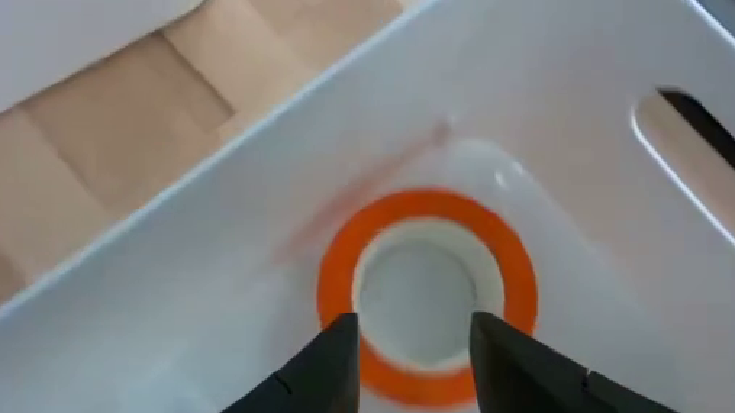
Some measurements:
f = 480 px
Question: How far from the tips of my gripper is the orange tape roll at x=425, y=297?
Answer: Roughly 3.6 centimeters.

